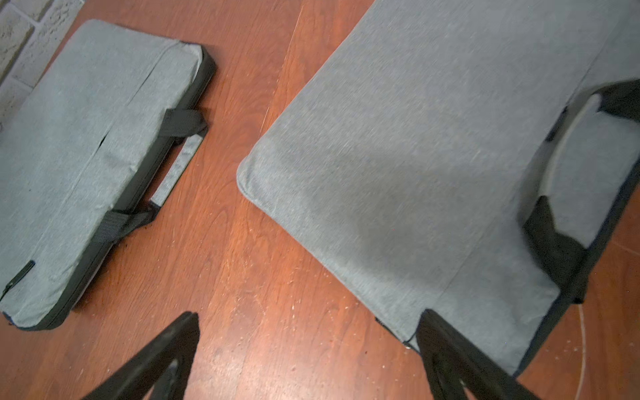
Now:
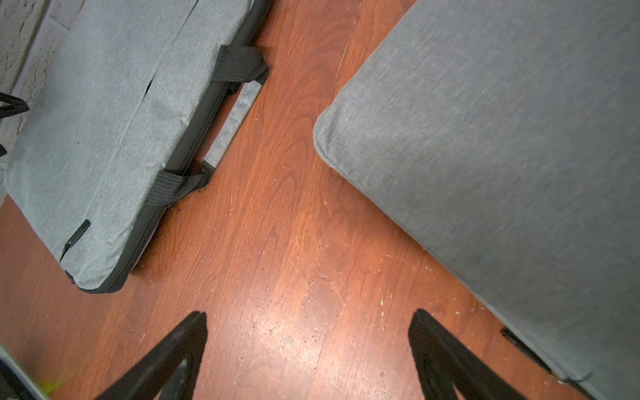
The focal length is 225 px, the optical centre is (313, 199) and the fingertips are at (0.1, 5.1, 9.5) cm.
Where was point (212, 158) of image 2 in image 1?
[158, 198]
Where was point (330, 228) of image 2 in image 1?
[254, 250]
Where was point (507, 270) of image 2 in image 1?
[363, 266]
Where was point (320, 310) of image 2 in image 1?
[245, 321]
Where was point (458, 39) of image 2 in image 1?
[330, 110]
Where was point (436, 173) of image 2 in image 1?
[316, 202]
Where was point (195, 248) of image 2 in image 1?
[139, 279]
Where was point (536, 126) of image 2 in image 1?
[375, 167]
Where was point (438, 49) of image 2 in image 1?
[319, 116]
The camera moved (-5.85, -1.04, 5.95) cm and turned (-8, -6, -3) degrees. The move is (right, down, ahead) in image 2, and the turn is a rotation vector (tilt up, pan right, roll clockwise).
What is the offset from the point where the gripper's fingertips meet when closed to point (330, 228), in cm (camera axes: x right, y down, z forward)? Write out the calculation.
Match in image 1: (254, 250)
Lens distortion: small
Corrected for the turn = (254, 250) rotated by (8, 6, 3) degrees = (278, 215)
Parallax in x = 278 - 330 = -52 px
Pixels from centre = 278 - 313 = -35 px
Depth = (focal length · move right - pixels from centre · move ahead) / parallax = (225 · (-5.85) - (-35) · 5.95) / (-52) = (-1316.25 - (-208.25)) / (-52) = -1108 / (-52) = 21.3 cm
Right of the camera ≈ 1.5 cm
Down from the camera ≈ 2.6 cm
From the fingertips = (right, down, depth) - fingertips = (1.5, 2.6, 21.3) - (0.1, 5.1, 9.5) = (1.4, -2.5, 11.8) cm
Between the fingers? no
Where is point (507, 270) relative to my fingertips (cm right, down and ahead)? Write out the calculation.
Match in image 1: (363, 266)
Lens distortion: small
Corrected for the turn = (363, 266) rotated by (8, 6, 3) degrees = (384, 237)
Parallax in x = 384 - 507 = -123 px
Pixels from centre = 384 - 313 = 71 px
Depth = (focal length · move right - pixels from centre · move ahead) / parallax = (225 · (-5.85) - 71 · 5.95) / (-123) = (-1316.25 - 422.45) / (-123) = -1738.7 / (-123) = 14.1 cm
Right of the camera ≈ 12.2 cm
Down from the camera ≈ 4.2 cm
From the fingertips = (right, down, depth) - fingertips = (12.2, 4.2, 14.1) - (0.1, 5.1, 9.5) = (12.1, -0.9, 4.6) cm
Between the fingers? no
